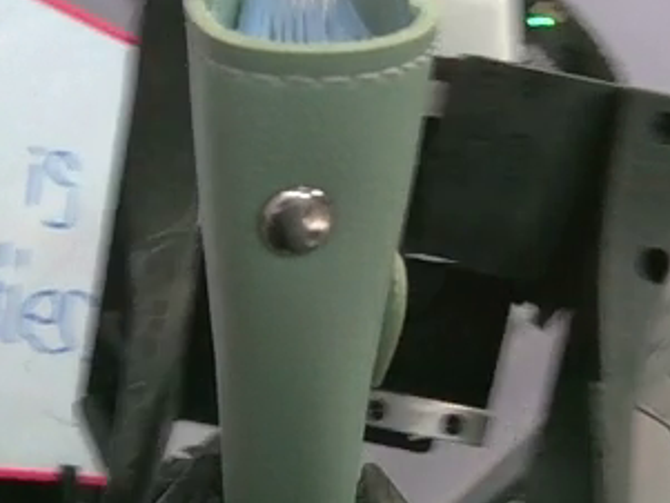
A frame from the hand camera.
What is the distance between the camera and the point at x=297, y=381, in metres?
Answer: Around 0.094 metres.
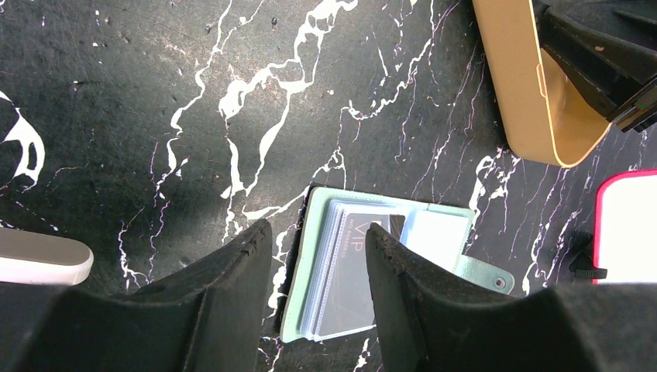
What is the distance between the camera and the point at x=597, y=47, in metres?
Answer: Around 0.213 metres.
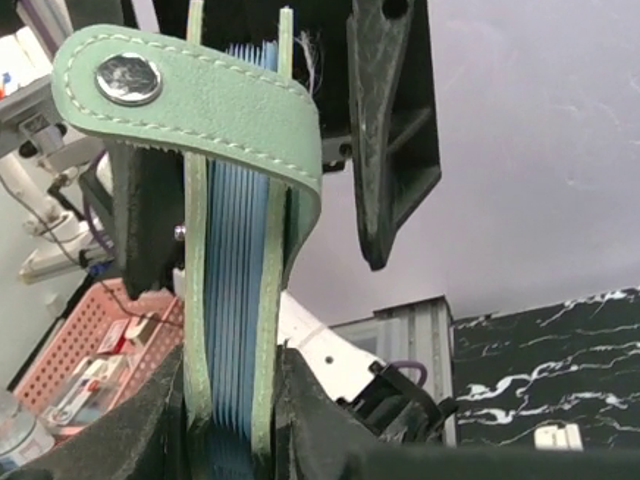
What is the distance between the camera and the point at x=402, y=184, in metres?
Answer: Around 0.228 metres.
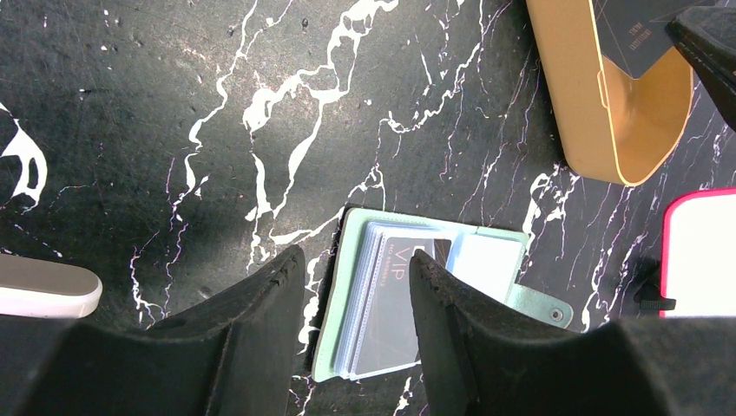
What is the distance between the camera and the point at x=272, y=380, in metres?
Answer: Around 0.096 metres.
